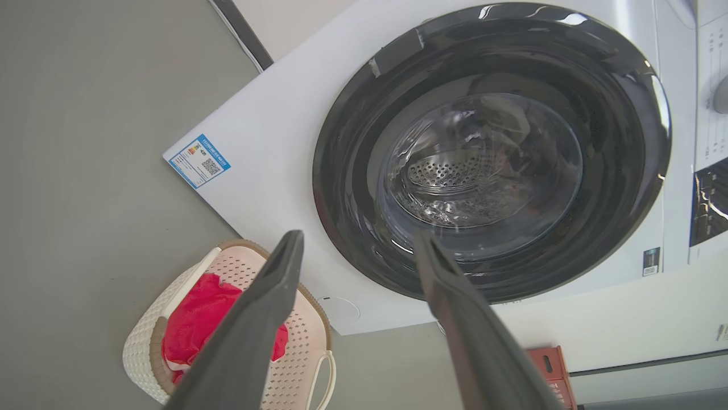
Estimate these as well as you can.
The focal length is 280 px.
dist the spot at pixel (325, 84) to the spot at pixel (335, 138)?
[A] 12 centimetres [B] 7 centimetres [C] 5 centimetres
B
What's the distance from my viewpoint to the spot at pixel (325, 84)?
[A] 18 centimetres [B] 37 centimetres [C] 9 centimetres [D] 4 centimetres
B
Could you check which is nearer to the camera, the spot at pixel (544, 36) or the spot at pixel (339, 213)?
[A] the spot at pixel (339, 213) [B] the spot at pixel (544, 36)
B
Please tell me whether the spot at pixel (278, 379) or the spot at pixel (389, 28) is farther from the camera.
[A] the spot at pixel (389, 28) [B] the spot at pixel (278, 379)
B
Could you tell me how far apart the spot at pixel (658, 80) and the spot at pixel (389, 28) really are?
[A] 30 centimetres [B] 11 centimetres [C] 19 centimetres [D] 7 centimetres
A
